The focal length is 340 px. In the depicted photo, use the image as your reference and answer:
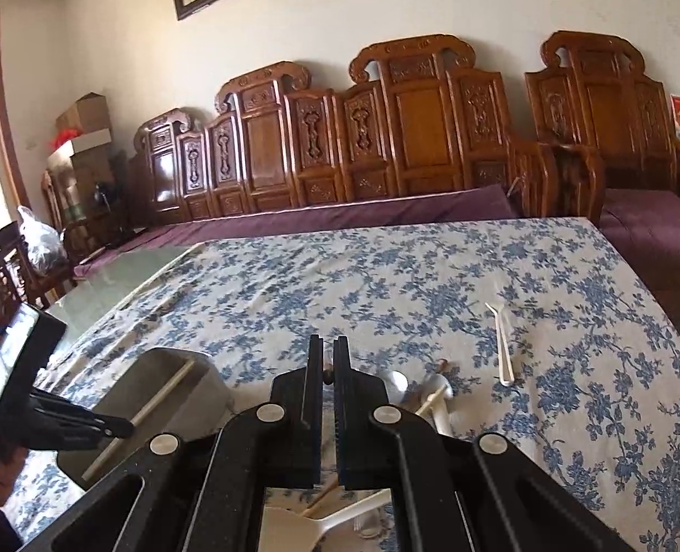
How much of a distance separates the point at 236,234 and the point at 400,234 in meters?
0.816

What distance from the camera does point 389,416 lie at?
0.263 feet

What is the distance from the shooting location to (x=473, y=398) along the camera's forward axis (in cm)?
29.7

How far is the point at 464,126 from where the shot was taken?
1154 millimetres

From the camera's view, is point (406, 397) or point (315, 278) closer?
point (406, 397)

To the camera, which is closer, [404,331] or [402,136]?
[404,331]

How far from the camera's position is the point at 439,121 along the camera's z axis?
1181mm

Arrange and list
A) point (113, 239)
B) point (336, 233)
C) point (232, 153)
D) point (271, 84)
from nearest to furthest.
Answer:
point (336, 233)
point (271, 84)
point (232, 153)
point (113, 239)

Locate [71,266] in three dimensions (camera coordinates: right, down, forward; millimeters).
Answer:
(-1513, -37, 1474)

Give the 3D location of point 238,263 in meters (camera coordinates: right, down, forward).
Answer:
(-0.220, -0.025, 0.711)

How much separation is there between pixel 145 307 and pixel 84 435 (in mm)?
472

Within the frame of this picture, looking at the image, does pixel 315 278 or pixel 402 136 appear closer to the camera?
pixel 315 278

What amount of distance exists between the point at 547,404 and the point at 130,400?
18.06 inches

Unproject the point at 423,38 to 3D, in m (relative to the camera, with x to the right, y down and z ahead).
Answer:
(0.343, -0.936, 1.075)

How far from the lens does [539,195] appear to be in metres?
0.743

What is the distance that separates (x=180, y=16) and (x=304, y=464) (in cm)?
206.8

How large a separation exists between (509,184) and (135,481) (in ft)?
4.360

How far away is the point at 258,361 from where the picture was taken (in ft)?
1.354

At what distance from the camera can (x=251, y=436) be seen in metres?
0.072

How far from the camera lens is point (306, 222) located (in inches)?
48.67

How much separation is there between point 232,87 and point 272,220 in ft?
2.404

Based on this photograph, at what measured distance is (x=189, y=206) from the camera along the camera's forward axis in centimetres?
170.0

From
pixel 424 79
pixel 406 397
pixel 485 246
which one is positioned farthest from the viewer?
pixel 424 79
